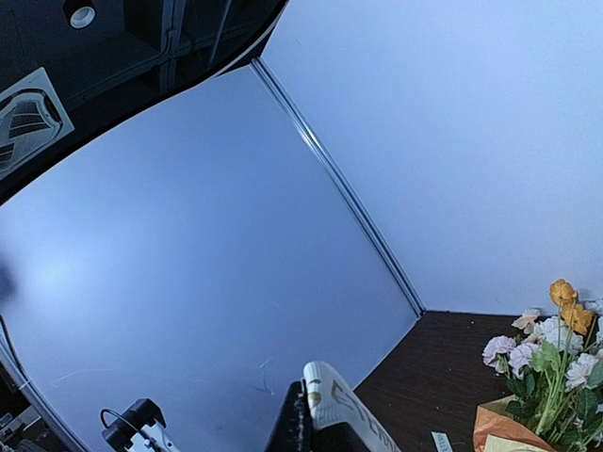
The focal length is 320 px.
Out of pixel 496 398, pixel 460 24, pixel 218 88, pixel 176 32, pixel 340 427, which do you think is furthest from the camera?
pixel 176 32

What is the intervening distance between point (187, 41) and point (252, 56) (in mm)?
707

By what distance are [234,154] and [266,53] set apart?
341mm

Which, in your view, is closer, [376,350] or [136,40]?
[376,350]

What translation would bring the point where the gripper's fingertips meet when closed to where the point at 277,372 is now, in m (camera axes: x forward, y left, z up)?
(0.678, 0.076, -0.332)

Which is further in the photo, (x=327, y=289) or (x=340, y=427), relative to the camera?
(x=327, y=289)

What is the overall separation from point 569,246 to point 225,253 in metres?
0.763

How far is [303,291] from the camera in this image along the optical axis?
837mm

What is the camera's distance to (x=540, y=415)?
360mm

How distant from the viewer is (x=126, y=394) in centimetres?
61.1

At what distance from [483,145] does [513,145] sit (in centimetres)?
6.3

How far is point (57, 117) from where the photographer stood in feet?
5.982

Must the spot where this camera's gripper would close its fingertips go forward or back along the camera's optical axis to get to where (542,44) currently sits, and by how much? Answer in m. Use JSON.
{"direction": "forward", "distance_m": 0.242}

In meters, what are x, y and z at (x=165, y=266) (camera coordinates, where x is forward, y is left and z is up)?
(0.708, 0.335, -0.100)

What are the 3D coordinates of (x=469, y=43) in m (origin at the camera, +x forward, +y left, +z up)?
(0.430, -0.275, 0.303)

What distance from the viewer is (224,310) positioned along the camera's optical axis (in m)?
0.748

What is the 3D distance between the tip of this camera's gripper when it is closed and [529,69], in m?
0.537

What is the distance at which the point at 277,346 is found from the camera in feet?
2.568

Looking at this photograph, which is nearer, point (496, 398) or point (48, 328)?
point (496, 398)

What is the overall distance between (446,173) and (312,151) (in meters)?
0.412

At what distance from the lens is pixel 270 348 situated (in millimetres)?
775

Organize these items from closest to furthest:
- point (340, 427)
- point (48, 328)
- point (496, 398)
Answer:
point (340, 427), point (496, 398), point (48, 328)

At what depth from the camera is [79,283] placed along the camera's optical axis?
2.019 ft

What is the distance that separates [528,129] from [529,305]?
16.26 inches

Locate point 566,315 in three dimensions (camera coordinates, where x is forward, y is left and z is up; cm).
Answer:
(44.8, -49.3, -17.4)

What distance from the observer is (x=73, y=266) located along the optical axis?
2.022 feet

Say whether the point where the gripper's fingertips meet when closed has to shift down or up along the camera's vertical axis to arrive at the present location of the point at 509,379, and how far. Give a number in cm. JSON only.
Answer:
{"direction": "down", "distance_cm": 21.8}
